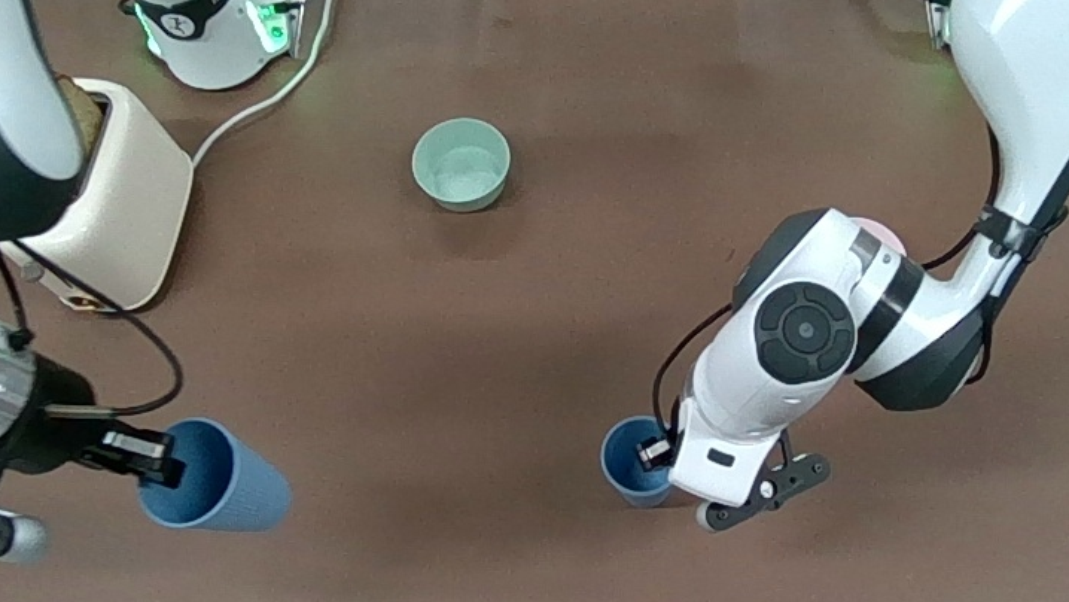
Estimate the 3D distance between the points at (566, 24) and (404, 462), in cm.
62.8
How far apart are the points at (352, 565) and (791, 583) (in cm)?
47.9
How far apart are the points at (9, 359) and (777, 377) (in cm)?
46.7
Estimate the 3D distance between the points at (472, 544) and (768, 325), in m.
0.548
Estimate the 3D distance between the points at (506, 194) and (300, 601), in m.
0.544
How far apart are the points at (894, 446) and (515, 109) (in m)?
0.637
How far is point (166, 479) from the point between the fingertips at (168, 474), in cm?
2.5
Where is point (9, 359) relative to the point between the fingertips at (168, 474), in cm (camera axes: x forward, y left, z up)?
-19.4, 0.5, 8.5
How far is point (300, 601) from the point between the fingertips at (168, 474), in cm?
34.2
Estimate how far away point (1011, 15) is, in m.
0.638
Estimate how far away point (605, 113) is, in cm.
125.8
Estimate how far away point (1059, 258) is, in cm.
118.9
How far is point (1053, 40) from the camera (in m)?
0.635
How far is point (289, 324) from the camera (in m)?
1.183
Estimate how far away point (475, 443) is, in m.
1.122
